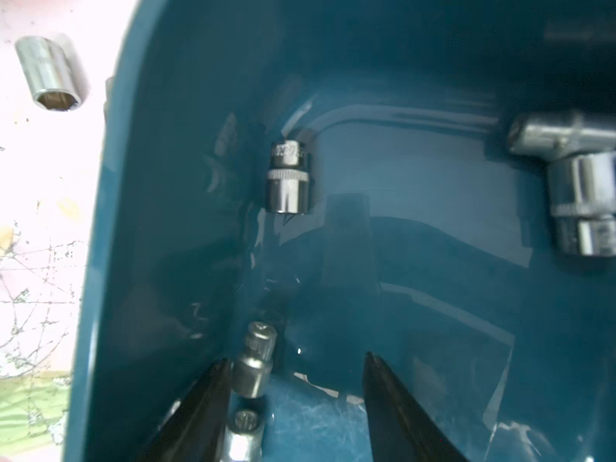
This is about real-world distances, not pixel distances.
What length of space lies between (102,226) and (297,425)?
110mm

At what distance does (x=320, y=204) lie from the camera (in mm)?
109

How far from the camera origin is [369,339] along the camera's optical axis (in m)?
0.110

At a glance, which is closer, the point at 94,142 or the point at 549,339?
the point at 549,339

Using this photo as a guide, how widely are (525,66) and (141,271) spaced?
12.5 centimetres

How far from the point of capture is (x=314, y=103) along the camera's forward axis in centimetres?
10.4

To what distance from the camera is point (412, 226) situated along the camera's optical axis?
0.345ft

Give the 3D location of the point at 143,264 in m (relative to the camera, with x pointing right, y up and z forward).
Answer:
(-0.042, -0.008, 0.064)

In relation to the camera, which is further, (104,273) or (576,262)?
(576,262)

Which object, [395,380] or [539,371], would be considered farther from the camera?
[539,371]

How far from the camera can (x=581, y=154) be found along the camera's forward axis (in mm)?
84

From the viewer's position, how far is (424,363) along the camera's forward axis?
108 millimetres

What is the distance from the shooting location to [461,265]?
10.4 centimetres

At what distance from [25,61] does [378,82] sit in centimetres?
15.9

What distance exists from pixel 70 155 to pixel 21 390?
12.8cm

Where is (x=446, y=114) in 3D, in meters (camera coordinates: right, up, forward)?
(0.052, 0.041, 0.101)

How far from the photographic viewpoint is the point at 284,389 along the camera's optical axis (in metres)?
0.116

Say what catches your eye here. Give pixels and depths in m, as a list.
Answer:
- small socket (256, 366): 0.104 m
- ribbed socket (288, 178): 0.096 m
- box (168, 200): 0.068 m
